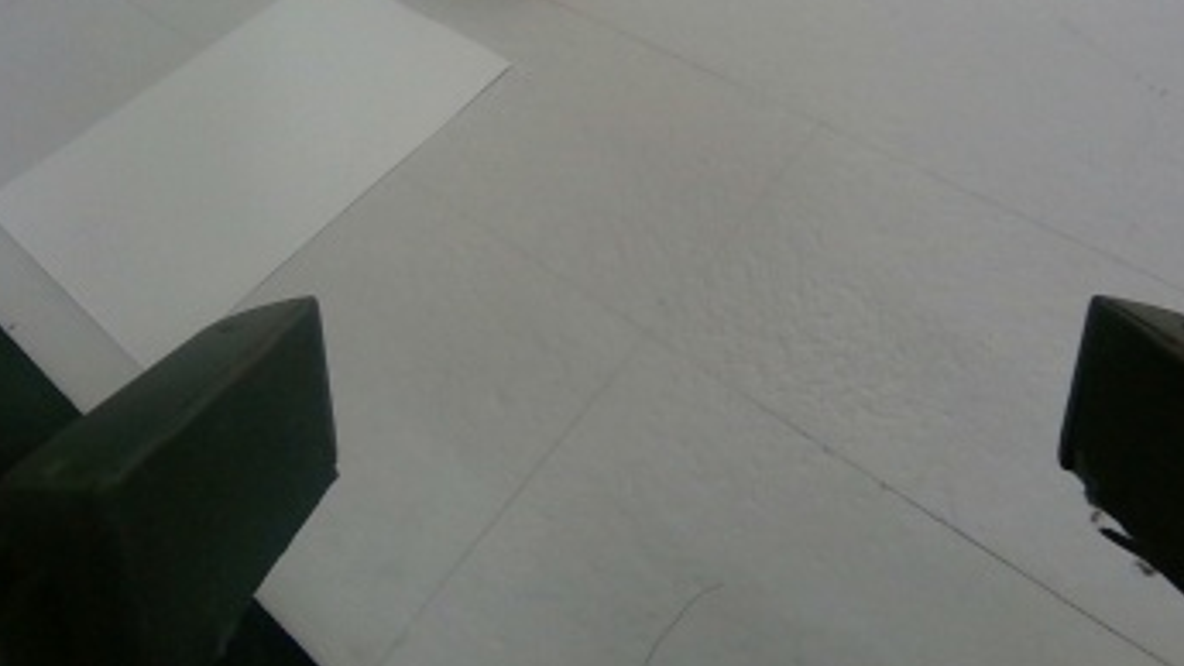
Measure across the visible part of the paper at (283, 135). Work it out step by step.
True size ≈ 14.8 cm
Endpoints: (63, 285), (443, 27)
Size in pixels = √((443 − 63)² + (285 − 27)²) = 459 px
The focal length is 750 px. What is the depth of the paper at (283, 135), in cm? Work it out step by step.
Depth = focal length × true size / size in pixels = 750 × 14.8 / 459 = 24.2 cm
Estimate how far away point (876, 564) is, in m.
0.165
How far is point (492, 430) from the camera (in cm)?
18.9
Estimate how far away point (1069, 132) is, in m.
0.226
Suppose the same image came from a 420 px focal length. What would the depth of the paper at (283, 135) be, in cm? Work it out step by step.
Depth = focal length × true size / size in pixels = 420 × 14.8 / 459 = 13.5 cm
